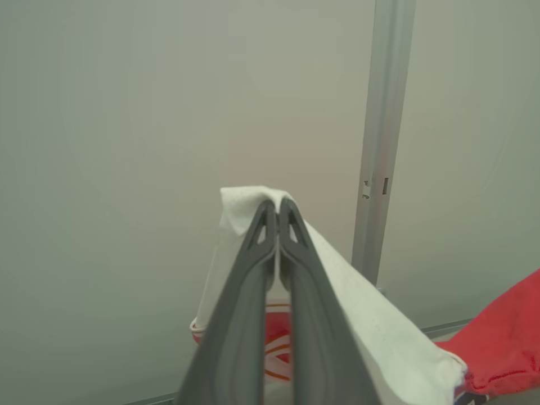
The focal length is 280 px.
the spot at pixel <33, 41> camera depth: 0.32 m
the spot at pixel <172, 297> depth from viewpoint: 0.48 m
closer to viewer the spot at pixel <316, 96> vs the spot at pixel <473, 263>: the spot at pixel <316, 96>
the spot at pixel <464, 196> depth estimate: 0.58 m
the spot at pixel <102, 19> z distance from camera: 0.33 m
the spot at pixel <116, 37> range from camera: 0.34 m
